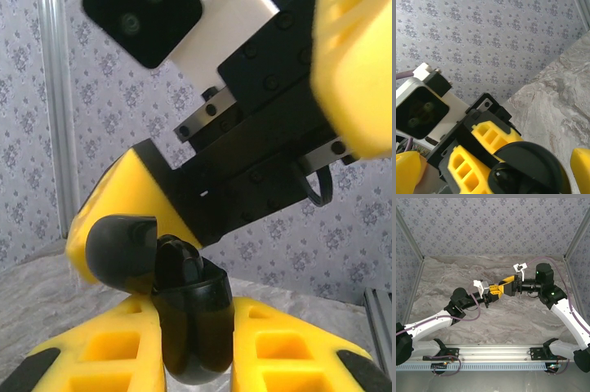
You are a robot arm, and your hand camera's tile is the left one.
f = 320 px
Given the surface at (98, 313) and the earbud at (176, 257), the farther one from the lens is the surface at (98, 313).
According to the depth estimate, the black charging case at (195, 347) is 8 cm from the camera.
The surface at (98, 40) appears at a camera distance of 70 cm.
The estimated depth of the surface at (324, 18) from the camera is 7 cm.
